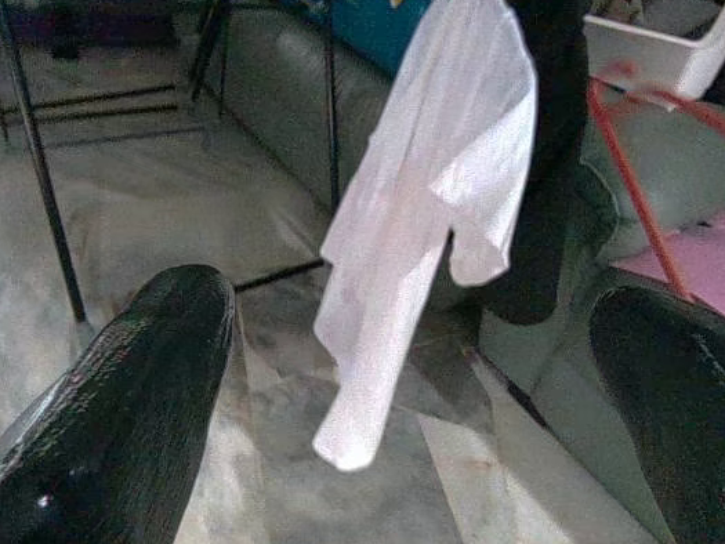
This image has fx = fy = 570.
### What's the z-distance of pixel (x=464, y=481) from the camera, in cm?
93.4 centimetres

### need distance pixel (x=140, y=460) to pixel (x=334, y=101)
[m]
1.224 metres

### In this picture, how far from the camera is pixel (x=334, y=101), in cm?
122.3 centimetres

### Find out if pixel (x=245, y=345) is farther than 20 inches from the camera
yes

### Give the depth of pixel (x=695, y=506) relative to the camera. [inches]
2.8 inches

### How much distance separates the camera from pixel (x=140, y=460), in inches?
2.5 inches

